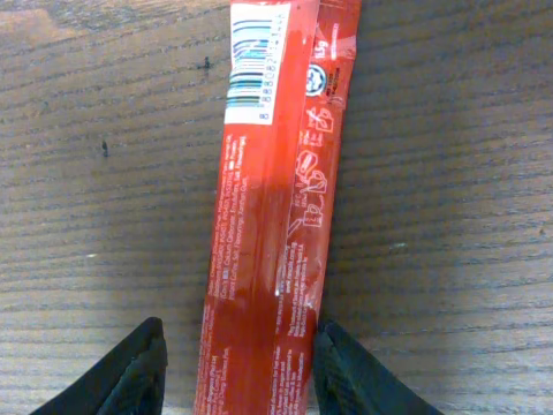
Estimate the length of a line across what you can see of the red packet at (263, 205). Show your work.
Real span ~ 2.8 cm
Edge pixels: (217, 201), (331, 211)
Span in pixels = sqrt((331 - 217)**2 + (211 - 201)**2) = 114 px
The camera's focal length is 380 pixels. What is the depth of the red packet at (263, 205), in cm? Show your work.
Distance from the camera = focal length * real span / span in pixels = 380 * 2.8 / 114 = 9.3 cm
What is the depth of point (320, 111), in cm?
8.8
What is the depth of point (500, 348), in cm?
8.9
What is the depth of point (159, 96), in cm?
10.7
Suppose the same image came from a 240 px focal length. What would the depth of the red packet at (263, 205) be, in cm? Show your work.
Distance from the camera = focal length * real span / span in pixels = 240 * 2.8 / 114 = 5.9 cm
